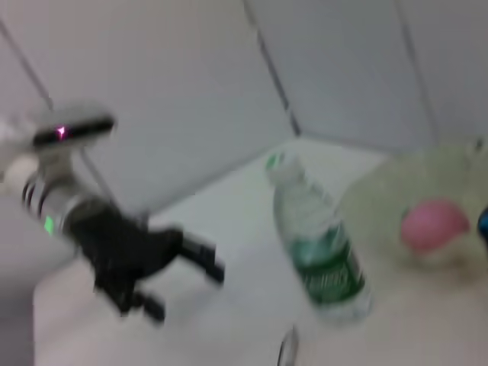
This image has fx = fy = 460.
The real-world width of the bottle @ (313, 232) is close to 6 cm.
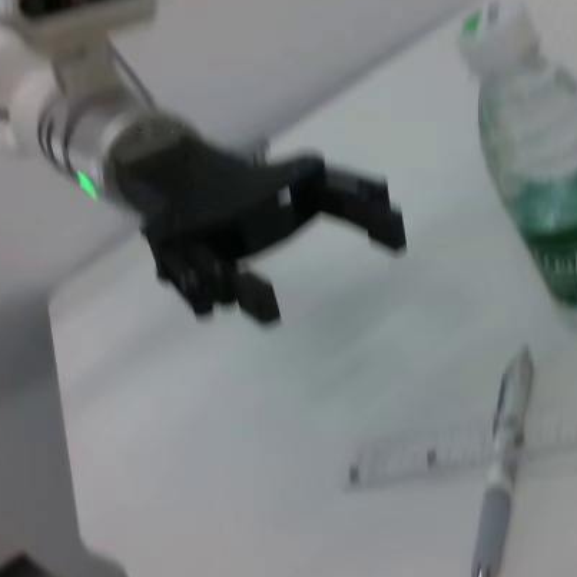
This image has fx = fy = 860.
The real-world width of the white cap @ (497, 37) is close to 3 cm.
